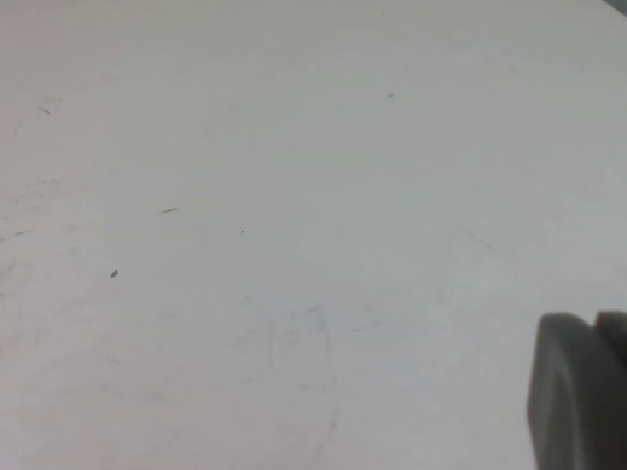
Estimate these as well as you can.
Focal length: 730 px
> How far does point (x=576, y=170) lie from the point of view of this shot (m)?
approximately 0.380 metres
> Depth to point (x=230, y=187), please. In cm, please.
approximately 41.5 centimetres
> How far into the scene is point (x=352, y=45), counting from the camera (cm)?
approximately 51.7 centimetres
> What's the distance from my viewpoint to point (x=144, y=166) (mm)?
approximately 445 millimetres
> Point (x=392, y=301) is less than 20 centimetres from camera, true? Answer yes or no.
no
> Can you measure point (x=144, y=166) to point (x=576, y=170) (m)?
approximately 0.247 metres
